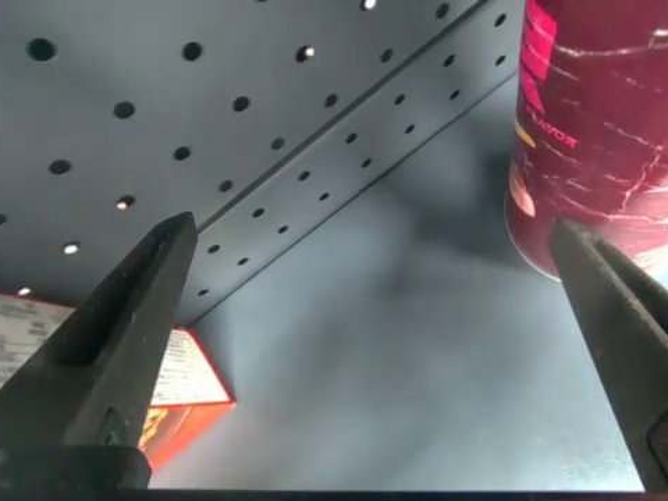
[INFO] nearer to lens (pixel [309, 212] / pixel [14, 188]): pixel [14, 188]
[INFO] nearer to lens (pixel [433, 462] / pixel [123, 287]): pixel [123, 287]
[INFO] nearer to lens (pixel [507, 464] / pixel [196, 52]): pixel [196, 52]
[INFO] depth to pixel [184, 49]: 0.12 m
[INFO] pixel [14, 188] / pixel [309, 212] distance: 0.11 m
